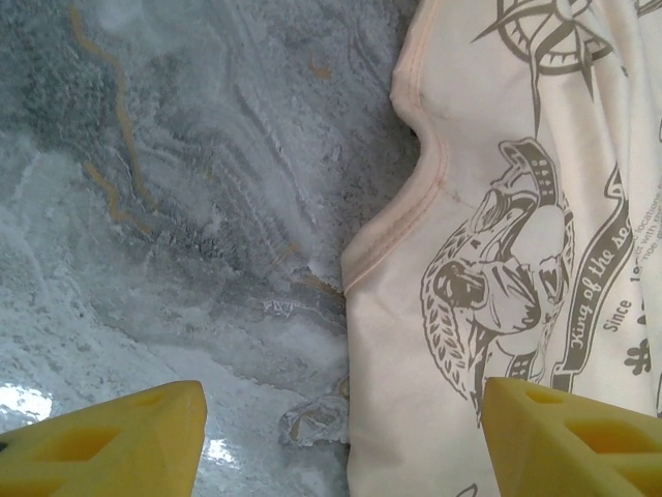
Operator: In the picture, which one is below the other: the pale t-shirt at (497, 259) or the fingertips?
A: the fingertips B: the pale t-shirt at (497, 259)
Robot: A
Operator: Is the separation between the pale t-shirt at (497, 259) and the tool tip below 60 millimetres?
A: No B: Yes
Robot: A
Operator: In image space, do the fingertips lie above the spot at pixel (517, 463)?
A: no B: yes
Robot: B
